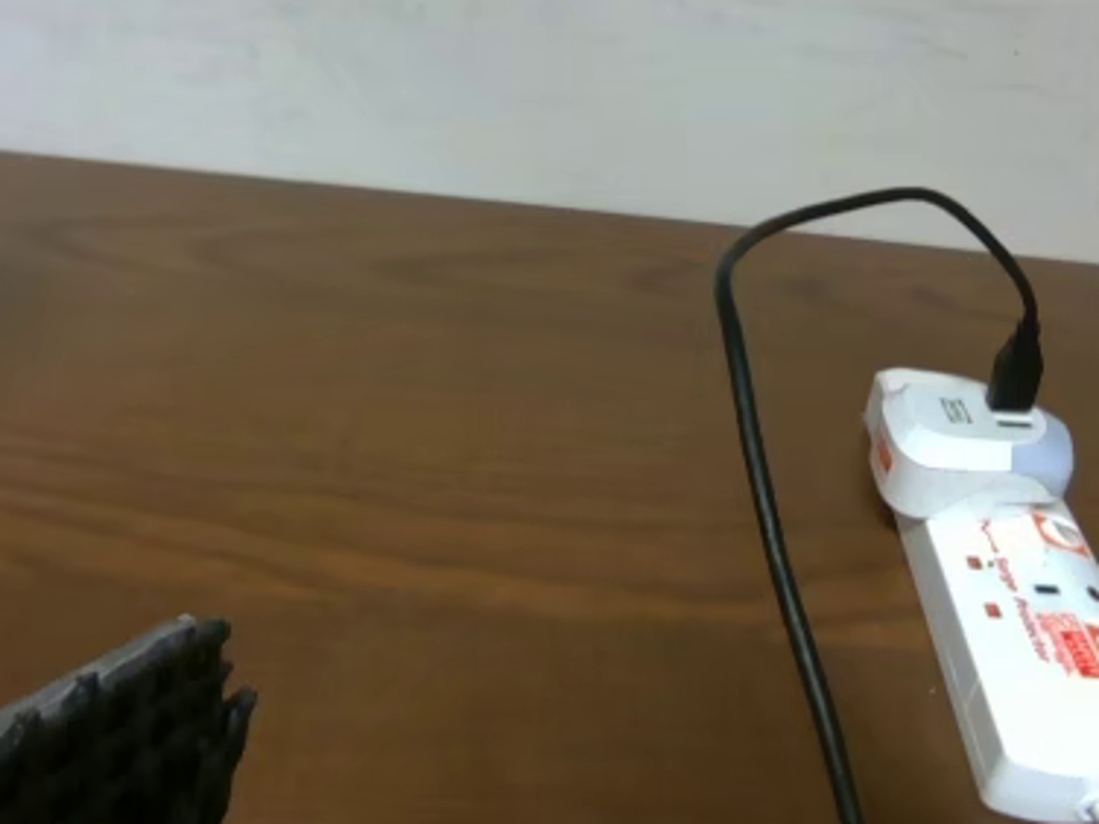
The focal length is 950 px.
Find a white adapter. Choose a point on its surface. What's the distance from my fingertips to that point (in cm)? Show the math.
Where the fingertips would meet: pixel (676, 708), depth ≈ 9.5 cm
White adapter: pixel (1042, 647), depth ≈ 30.2 cm
Forward = object depth - fingertip depth = 30.2 - 9.5 = 20.7 cm
Right of the fingertips ≈ 11.6 cm
Down from the fingertips ≈ 5.7 cm
Total distance = √(forward² + right² + down²) = √(20.7² + 11.6² + 5.7²) = 24.4 cm
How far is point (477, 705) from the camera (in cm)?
28.5
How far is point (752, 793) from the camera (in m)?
0.27
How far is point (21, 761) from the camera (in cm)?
6.9
